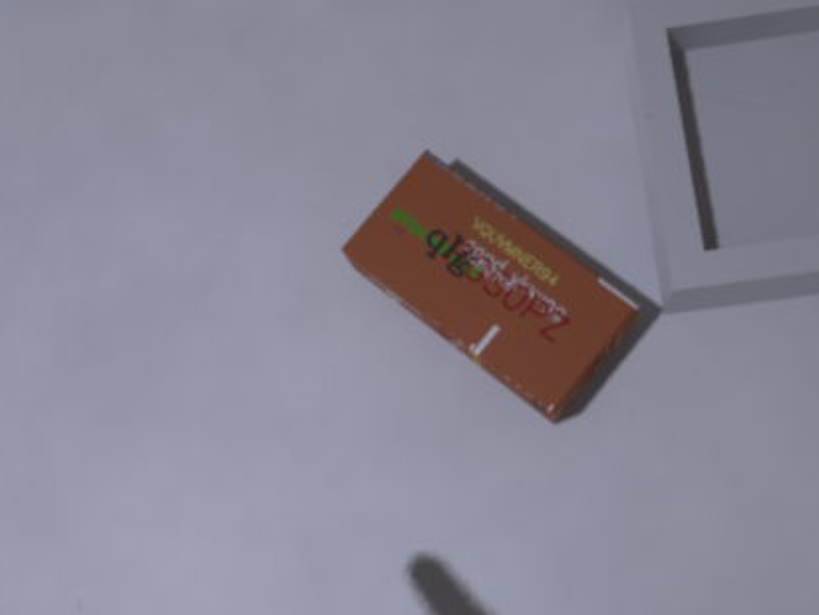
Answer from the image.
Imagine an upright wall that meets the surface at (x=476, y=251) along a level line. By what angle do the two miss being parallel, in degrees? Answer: 90
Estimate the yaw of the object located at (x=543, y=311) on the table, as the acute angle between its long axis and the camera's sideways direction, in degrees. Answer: 40
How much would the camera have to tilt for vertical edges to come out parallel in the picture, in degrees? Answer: 71
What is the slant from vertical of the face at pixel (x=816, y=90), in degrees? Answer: 90
